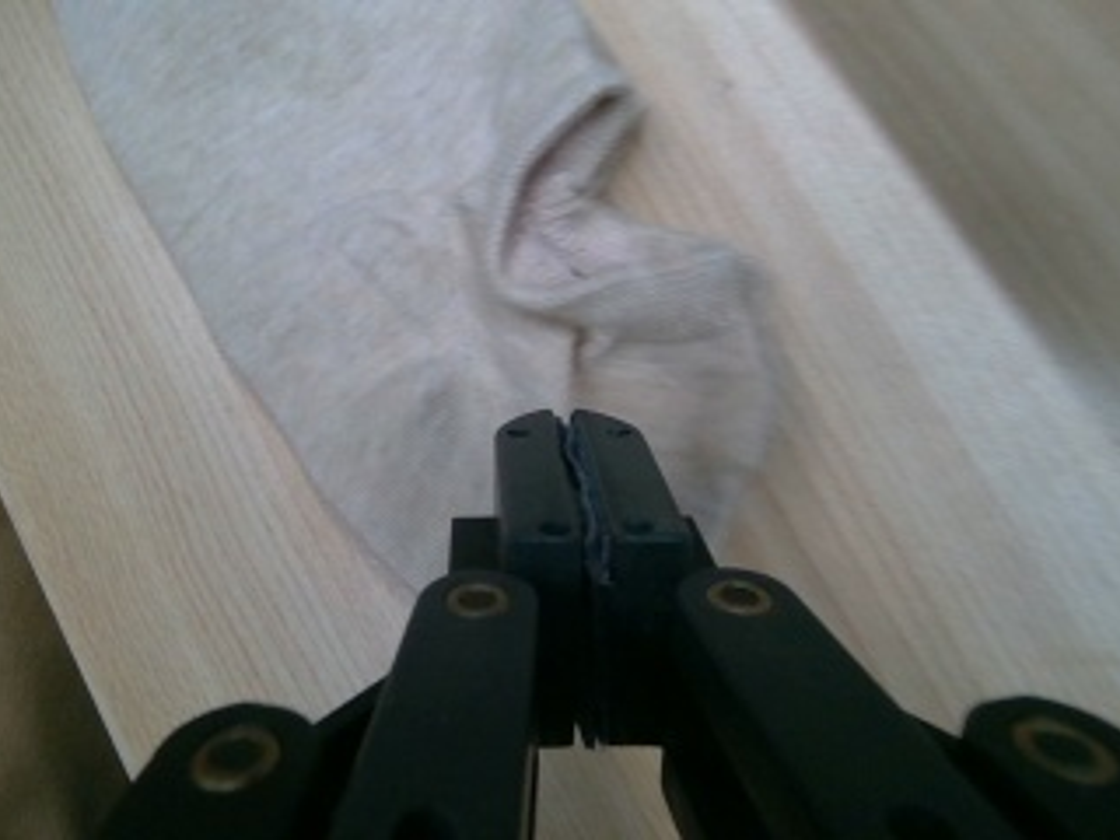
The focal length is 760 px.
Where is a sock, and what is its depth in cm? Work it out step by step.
Pixel: (337, 229)
Edges: (231, 366), (634, 107)
Apparent span = √((634 − 231)² + (366 − 107)²) = 479 px
Actual span ≈ 8.8 cm
Depth = focal length × actual span ÷ apparent span = 760 × 8.8 ÷ 479 = 14.0 cm
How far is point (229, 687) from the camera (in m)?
0.141
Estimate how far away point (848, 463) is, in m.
0.123
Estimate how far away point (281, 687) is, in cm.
13.9
